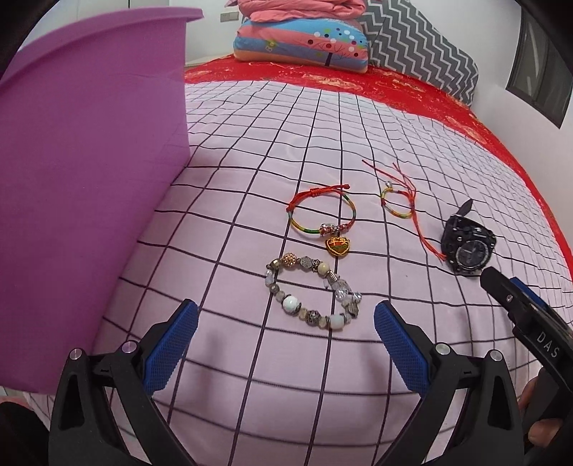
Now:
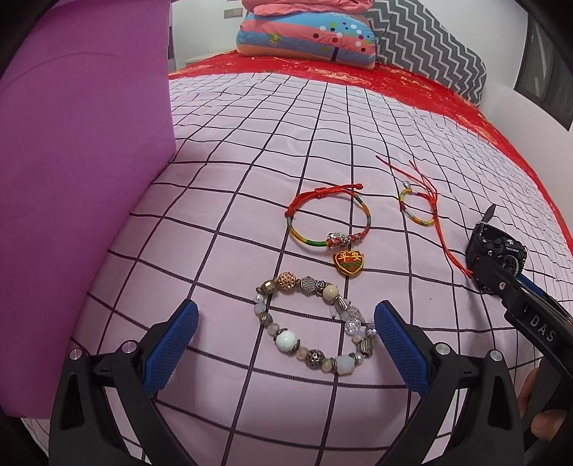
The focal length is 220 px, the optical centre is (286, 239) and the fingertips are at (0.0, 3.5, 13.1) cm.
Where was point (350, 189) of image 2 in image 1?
[339, 188]
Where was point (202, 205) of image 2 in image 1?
[218, 202]
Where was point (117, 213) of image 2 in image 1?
[142, 209]
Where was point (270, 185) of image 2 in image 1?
[273, 186]
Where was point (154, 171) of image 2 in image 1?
[172, 174]
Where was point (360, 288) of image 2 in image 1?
[347, 265]
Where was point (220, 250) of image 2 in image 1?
[236, 237]
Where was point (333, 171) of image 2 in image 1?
[326, 174]
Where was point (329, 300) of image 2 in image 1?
[322, 274]
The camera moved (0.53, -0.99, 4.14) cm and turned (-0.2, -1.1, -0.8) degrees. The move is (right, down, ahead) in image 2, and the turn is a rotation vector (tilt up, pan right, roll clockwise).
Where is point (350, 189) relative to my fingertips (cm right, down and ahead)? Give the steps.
In image 1: (339, 188)
Lens distortion: small
Corrected for the turn = (339, 188) rotated by (0.2, 1.1, 0.8) degrees = (344, 188)
Disparity in x = 344 − 350 = -6 px, too small to triangulate
Estimated depth ≈ 19.0 cm
Right of the camera ≈ 5.8 cm
Down from the camera ≈ -4.6 cm
From the fingertips = (right, down, depth) − fingertips = (5.8, -4.6, 19.0) − (0.0, 3.5, 13.1) = (5.8, -8.1, 5.9) cm
Between the fingers? no
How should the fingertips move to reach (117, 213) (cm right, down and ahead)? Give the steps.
In image 1: (142, 209)
Lens distortion: too large to triangulate
Estimated depth ≈ 13.5 cm
Right of the camera ≈ -13.4 cm
Down from the camera ≈ -2.1 cm
From the fingertips = (right, down, depth) − fingertips = (-13.4, -2.1, 13.5) − (0.0, 3.5, 13.1) = (-13.4, -5.6, 0.4) cm
Between the fingers? no
